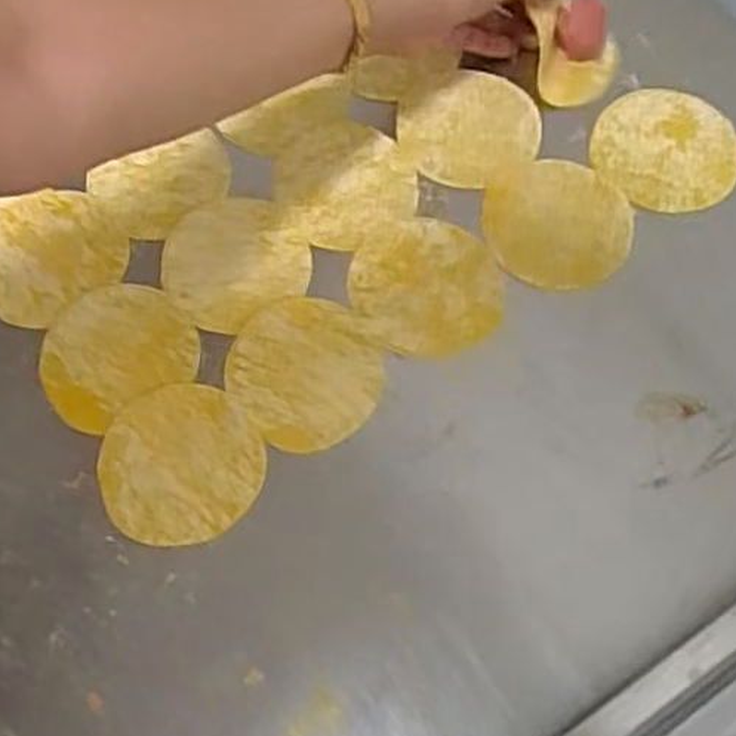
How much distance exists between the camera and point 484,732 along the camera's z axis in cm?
45.1

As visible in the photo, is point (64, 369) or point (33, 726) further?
point (64, 369)

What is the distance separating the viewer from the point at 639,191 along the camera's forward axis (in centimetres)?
55.3

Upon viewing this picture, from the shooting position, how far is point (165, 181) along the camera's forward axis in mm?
559

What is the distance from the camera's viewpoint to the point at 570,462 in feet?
1.638

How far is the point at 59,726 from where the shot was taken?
0.449 meters

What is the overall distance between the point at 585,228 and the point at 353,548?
0.726ft

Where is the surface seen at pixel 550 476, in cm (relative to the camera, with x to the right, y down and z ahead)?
(9.2, 5.5, 49.6)

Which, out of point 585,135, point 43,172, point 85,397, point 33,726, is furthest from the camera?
point 585,135

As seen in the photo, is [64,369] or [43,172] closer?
[43,172]

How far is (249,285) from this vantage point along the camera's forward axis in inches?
20.93

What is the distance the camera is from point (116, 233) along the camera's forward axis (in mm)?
545

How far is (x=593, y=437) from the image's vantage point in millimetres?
505

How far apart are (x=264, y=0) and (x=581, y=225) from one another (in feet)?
0.723

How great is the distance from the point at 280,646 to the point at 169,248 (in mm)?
226

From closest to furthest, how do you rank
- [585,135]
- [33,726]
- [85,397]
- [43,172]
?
[43,172] → [33,726] → [85,397] → [585,135]

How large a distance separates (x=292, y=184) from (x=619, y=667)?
310 millimetres

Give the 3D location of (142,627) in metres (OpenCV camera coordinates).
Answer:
(-0.110, 0.126, 0.468)

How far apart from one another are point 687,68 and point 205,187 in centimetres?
30.4

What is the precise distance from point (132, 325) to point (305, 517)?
144mm

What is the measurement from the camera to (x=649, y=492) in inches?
19.68

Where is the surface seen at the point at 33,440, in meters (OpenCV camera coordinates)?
(-0.176, 0.038, 0.502)

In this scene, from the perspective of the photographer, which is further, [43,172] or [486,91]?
[486,91]
